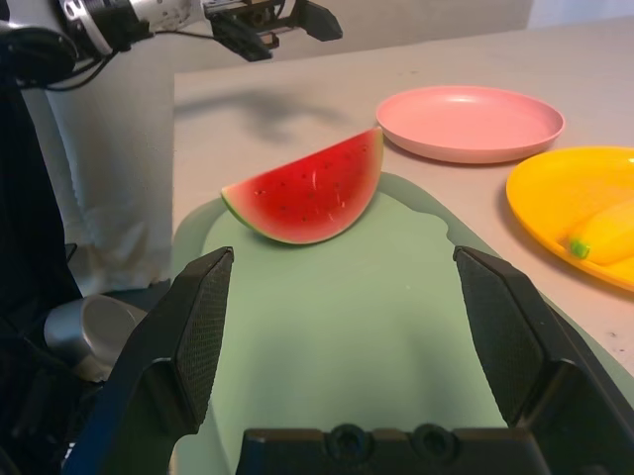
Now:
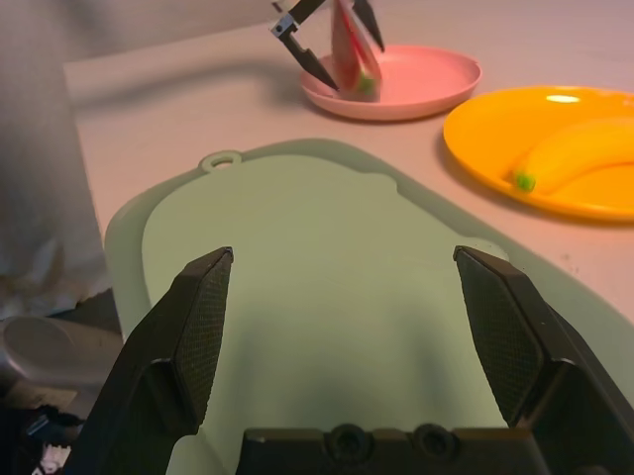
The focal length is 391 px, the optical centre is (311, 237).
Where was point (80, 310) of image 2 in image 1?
[150, 290]
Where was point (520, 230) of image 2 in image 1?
[566, 296]
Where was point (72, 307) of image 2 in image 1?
[145, 286]
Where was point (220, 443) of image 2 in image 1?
[228, 435]
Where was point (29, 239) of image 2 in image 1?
[121, 220]
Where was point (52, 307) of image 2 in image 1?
[130, 283]
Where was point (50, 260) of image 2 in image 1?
[134, 241]
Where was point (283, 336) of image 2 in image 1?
[305, 354]
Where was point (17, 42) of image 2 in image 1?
[144, 51]
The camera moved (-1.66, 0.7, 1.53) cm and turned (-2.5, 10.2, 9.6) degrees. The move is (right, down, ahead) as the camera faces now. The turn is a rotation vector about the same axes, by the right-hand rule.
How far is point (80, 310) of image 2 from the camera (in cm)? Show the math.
Same point in image 1: (150, 290)
Lens distortion: small
Corrected for the turn = (150, 290) rotated by (2.5, -10.2, -9.6) degrees = (74, 311)
Disparity in x = 74 - 80 = -6 px, too small to triangulate
Depth ≈ 107.7 cm
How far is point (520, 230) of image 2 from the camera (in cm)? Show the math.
Same point in image 1: (566, 296)
Lens distortion: small
Corrected for the turn = (566, 296) rotated by (2.5, -10.2, -9.6) degrees = (480, 240)
Disparity in x = 480 - 520 = -40 px
Pixels from centre = 480 - 311 = 169 px
Depth = (focal length * move right - pixels from centre * move ahead) / disparity = (391 * (-1.66) - 169 * 1.53) / (-40) = (-649.06 - 258.57) / (-40) = -907.63 / (-40) = 22.7 cm
